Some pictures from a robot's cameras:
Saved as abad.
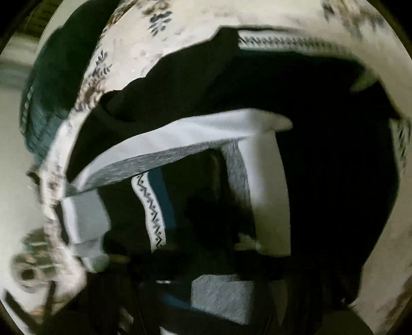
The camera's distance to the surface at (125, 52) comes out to 19.5 cm.
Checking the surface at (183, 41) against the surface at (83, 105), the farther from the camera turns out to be the surface at (83, 105).
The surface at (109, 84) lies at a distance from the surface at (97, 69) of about 10.8 cm.
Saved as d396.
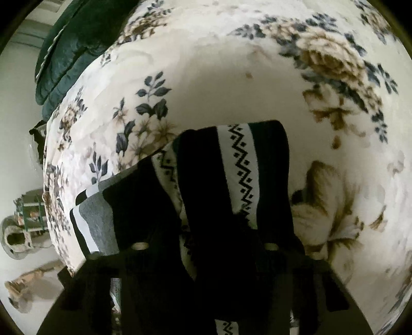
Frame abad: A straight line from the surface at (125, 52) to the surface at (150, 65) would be 10.0 cm long.
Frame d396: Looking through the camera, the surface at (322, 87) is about 12.4 cm away.
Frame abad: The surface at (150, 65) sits 17.4 cm from the camera.
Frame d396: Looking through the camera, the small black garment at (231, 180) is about 9.7 cm away.
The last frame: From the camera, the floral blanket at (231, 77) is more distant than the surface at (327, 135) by 3.8 cm.
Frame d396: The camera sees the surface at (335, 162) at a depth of 12.1 cm.
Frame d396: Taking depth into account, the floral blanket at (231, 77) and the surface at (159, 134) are 11.6 cm apart.
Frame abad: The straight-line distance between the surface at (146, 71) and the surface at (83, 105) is 18.8 cm.
